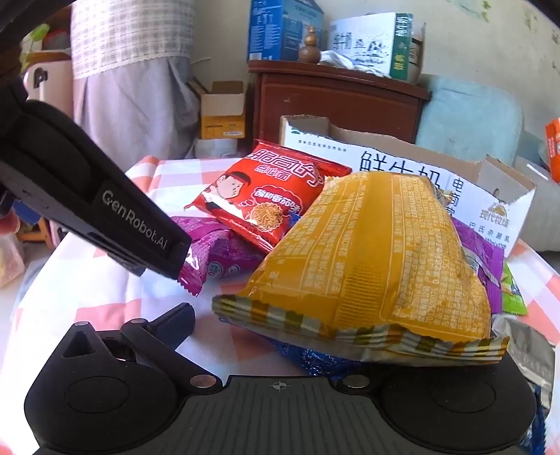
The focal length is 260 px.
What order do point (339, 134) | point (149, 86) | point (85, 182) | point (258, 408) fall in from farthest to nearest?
1. point (149, 86)
2. point (339, 134)
3. point (85, 182)
4. point (258, 408)

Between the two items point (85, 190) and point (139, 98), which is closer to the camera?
point (85, 190)

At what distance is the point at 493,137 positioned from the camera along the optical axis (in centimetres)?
35.9

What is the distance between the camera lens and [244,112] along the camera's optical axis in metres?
0.67

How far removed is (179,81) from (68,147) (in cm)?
66.0

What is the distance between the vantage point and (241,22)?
0.69 metres

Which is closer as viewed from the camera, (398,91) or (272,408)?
(272,408)

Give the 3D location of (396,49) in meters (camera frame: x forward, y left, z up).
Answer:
(0.458, -0.281, 0.466)

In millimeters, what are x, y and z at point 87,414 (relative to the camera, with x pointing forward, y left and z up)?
(35, 42, -37)

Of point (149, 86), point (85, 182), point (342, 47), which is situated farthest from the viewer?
point (342, 47)

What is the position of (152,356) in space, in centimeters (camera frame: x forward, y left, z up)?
(6.5, 3.8, -3.3)

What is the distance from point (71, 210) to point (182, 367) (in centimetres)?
6.5

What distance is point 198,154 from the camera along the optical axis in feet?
2.38

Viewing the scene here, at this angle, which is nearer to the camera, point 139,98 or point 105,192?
point 105,192

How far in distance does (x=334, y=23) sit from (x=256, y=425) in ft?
3.20

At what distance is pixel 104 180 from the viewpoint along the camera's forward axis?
0.08 m

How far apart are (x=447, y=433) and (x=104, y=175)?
0.399 ft

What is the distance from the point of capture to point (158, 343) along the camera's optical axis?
7.2 cm

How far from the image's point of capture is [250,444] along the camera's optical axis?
0.125 feet

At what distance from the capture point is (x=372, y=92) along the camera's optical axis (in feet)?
1.78

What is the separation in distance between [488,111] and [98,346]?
0.64 meters

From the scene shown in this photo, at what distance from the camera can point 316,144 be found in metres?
0.24

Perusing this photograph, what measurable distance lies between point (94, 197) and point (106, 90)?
63.3cm
